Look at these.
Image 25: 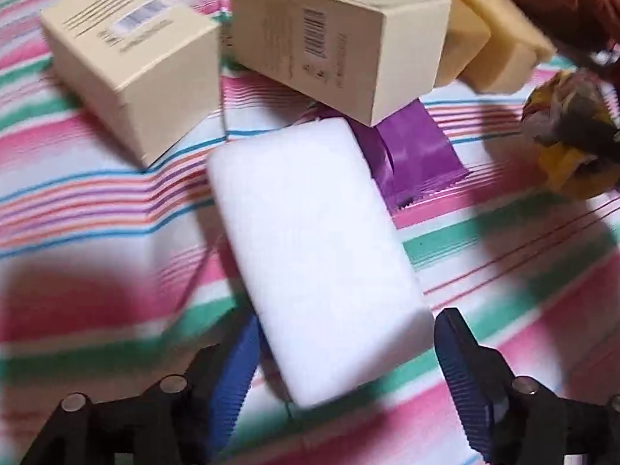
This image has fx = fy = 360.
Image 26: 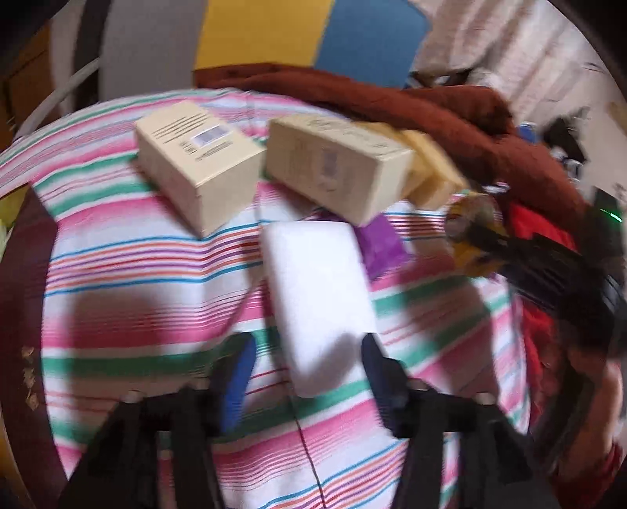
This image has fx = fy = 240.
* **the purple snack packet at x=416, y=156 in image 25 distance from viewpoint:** 15.1 centimetres.
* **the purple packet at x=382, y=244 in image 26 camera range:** 15.8 centimetres.
